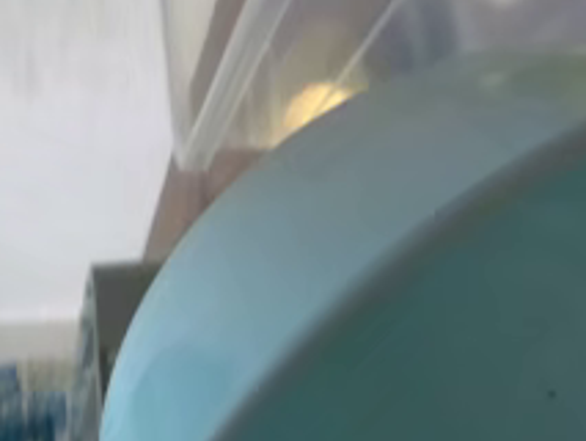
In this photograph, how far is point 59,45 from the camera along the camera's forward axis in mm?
712

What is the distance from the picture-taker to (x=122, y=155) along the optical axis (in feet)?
2.93

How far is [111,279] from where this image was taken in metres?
0.67

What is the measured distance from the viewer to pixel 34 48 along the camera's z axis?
2.328ft

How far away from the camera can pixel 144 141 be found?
0.88 meters

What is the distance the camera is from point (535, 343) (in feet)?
0.45

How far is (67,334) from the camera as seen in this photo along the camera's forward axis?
4.367 ft

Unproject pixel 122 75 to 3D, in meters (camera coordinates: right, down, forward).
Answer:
(-0.148, -0.125, 0.767)

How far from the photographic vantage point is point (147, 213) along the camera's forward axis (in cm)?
102.3

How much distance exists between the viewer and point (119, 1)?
0.68 meters
